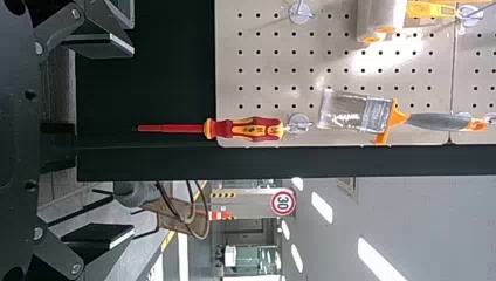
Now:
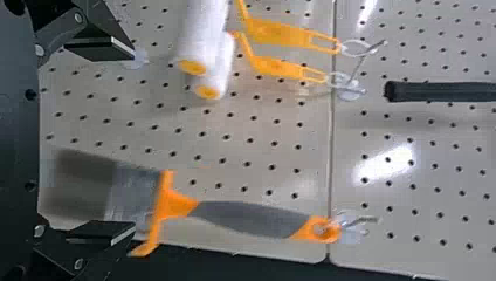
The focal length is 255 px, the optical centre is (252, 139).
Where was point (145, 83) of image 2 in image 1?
[313, 35]
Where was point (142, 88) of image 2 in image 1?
[312, 39]
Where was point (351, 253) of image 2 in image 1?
[464, 135]
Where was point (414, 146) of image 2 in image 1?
out of view
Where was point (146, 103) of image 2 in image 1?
[319, 51]
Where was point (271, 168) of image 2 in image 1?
[412, 88]
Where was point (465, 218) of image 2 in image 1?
out of view
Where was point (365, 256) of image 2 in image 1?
[472, 136]
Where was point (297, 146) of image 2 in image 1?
[429, 70]
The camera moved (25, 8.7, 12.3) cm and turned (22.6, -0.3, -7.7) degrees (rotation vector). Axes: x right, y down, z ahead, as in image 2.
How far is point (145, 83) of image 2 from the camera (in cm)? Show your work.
Match in image 1: (313, 35)
Lens distortion: small
With the camera's turn undone = (313, 35) rotated by (-22.6, 0.3, 7.7) degrees = (316, 149)
Shift in x = 316 - 145 = 171 px
Pixels from centre = 316 - 252 = 64 px
Depth = (focal length * move right - pixels from centre * move ahead) / shift = (255 * 25 - 64 * 12.3) / 171 = (6375 - 787.2) / 171 = 5587.8 / 171 = 32.7 cm
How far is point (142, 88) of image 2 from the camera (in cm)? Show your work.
Match in image 1: (312, 39)
Lens distortion: small
With the camera's turn undone = (312, 39) rotated by (-22.6, 0.3, 7.7) degrees = (315, 152)
Shift in x = 315 - 142 = 173 px
Pixels from centre = 315 - 252 = 63 px
Depth = (focal length * move right - pixels from centre * move ahead) / shift = (255 * 25 - 63 * 12.3) / 173 = (6375 - 774.9) / 173 = 5600.1 / 173 = 32.4 cm
